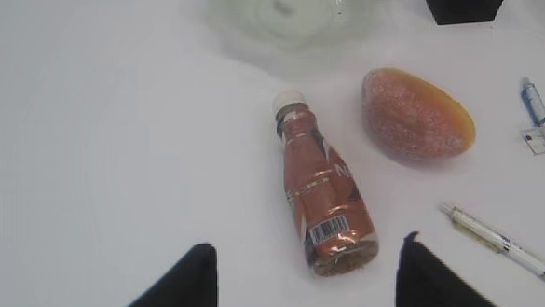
Question: Which way to the grey pen located at column 531, row 95 from the tool tip, left or right?
A. left B. right
Answer: B

Question: need to line the fingers up with the bottle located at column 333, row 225, which way, left or right?
A. left B. right
Answer: B

Question: Ignoring left-right and up-down, how far ahead of the fingers along the approach axis is the bottle?
A. 7.4 inches B. 3.8 inches
Answer: A

